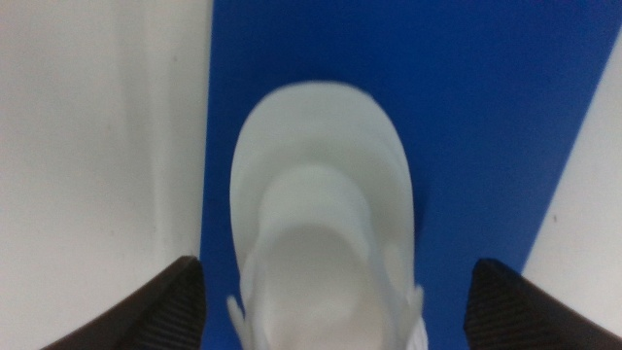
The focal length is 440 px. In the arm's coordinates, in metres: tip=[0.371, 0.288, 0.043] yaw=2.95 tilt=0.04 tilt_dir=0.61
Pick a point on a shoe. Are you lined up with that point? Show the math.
Shoe: at (326, 224)
Going straight down, the gripper lands at: (331, 265)
Offset right in the image ≈ -0.001 m
Offset up in the image ≈ 0.013 m
Image right, in the arm's axes = (cos(yaw), sin(yaw)) = (cos(2.95), sin(2.95)) = (-0.982, 0.190)
Image up, in the arm's axes = (-sin(yaw), cos(yaw)) = (-0.190, -0.982)
Move = offset right * image right + offset up * image up = -0.001 * (-0.982, 0.190) + 0.013 * (-0.190, -0.982) = (-0.001, -0.013) m
Target = tip + move = (0.371, 0.288) + (-0.001, -0.013) = (0.370, 0.275) m
Distance to move = sqrt((-0.001)^2 + (-0.013)^2) = 0.013 m
Lined up (within 0.02 m)? 0.013 < 0.02, so yes
